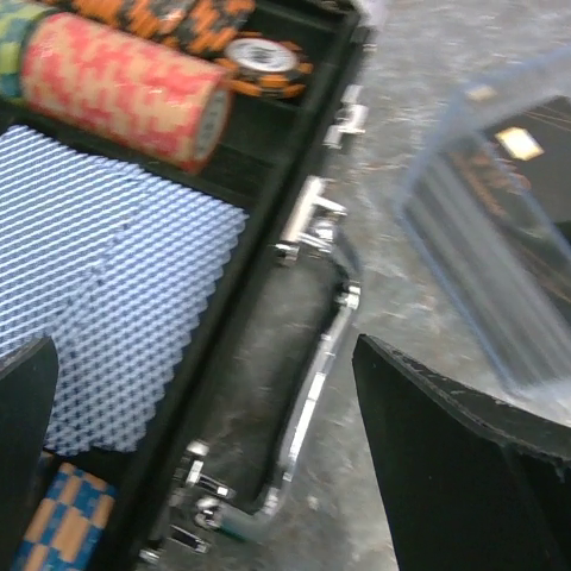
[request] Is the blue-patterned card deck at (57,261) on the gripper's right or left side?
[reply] left
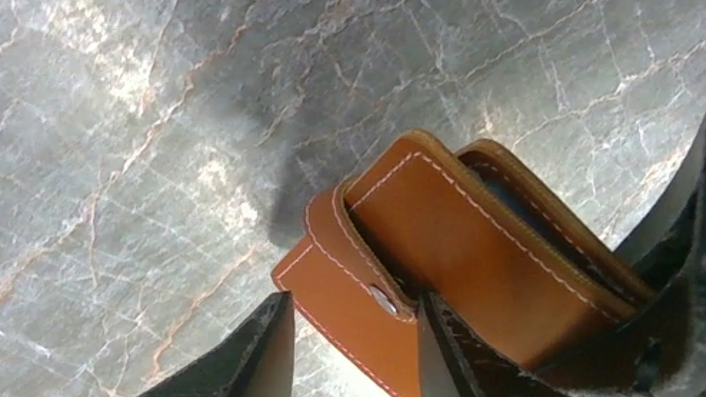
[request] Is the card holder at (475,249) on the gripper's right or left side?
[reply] right
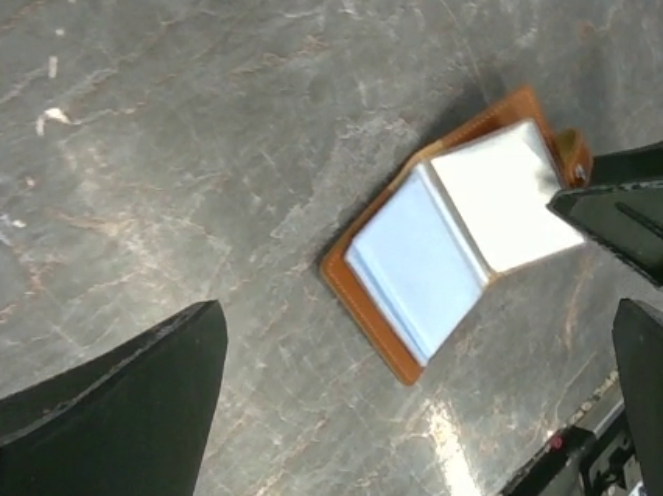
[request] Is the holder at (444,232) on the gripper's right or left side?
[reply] right
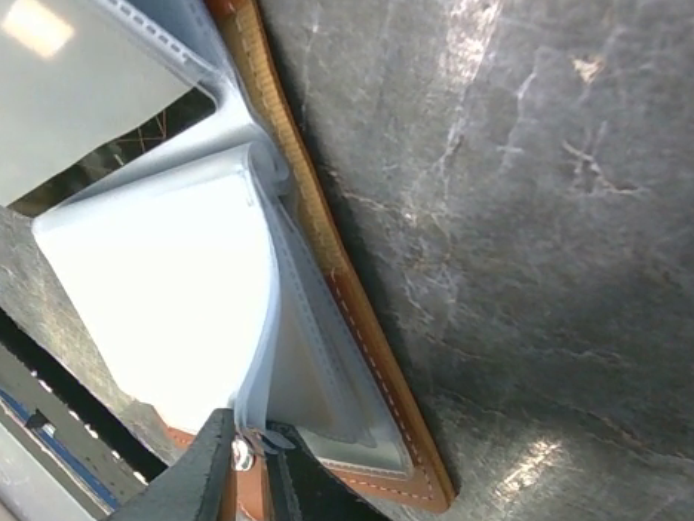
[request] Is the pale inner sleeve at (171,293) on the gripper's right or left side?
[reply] left
